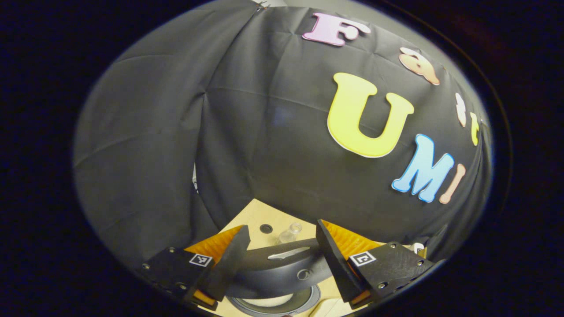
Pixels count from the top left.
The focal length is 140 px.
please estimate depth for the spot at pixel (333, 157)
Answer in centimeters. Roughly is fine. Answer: About 55 centimeters
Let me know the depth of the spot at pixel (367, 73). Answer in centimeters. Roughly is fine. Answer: About 37 centimeters
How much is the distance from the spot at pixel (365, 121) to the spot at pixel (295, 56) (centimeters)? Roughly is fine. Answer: About 42 centimeters
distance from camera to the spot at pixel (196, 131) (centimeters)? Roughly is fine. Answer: About 56 centimeters
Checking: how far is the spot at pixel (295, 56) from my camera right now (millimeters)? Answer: About 425 millimeters
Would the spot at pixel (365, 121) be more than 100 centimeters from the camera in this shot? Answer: No
